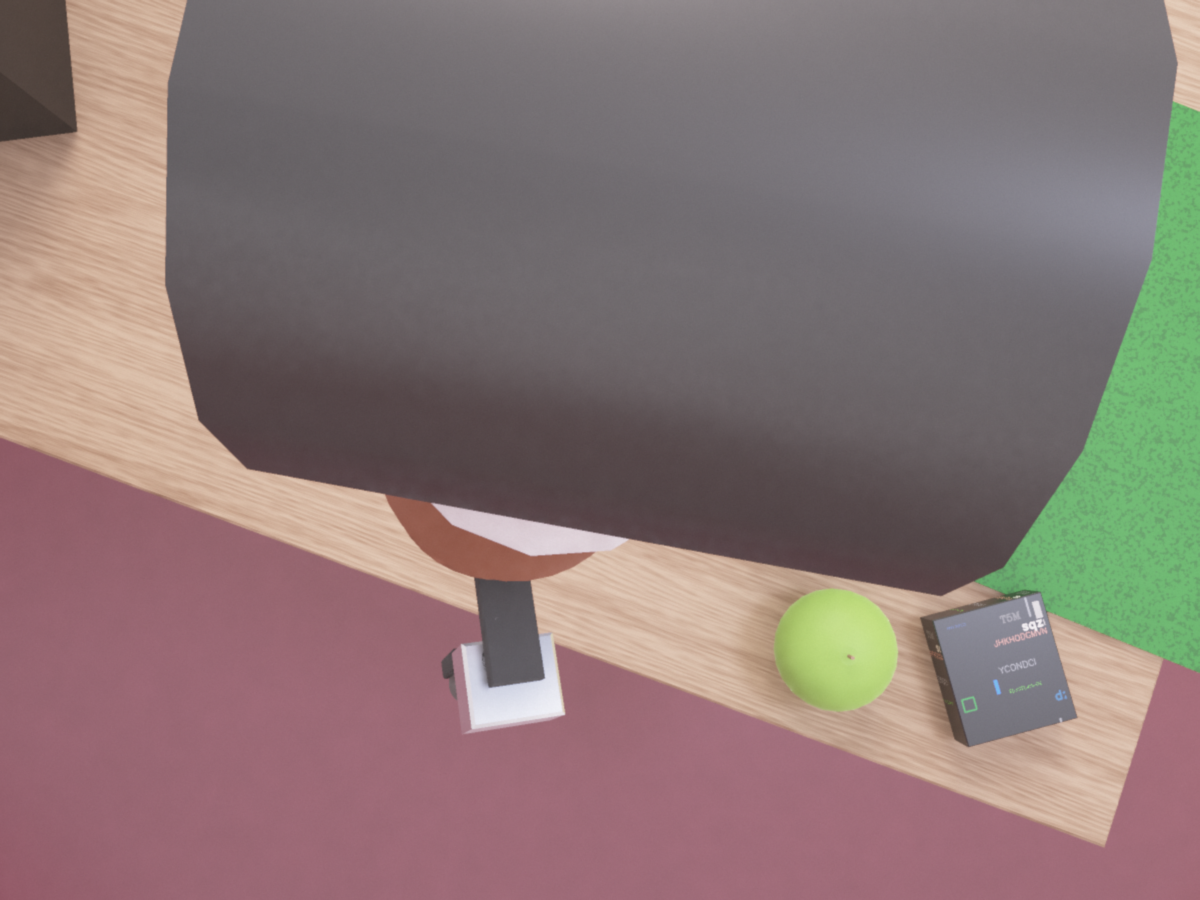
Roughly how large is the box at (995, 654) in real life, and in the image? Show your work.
Actual span ≈ 9.1 cm
Endpoints: (980, 601), (1017, 733)
Span in the image = √((1017 − 980)² + (733 − 601)²) = 137 px
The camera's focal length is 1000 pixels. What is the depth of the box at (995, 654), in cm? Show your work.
Distance from the camera = focal length × actual span ÷ span in the image = 1000 × 9.1 ÷ 137 = 66.4 cm
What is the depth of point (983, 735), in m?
0.67
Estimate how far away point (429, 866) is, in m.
1.59
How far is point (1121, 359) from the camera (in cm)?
72.3
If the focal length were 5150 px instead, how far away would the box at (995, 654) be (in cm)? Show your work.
Distance from the camera = focal length × actual span ÷ span in the image = 5150 × 9.1 ÷ 137 = 342.1 cm
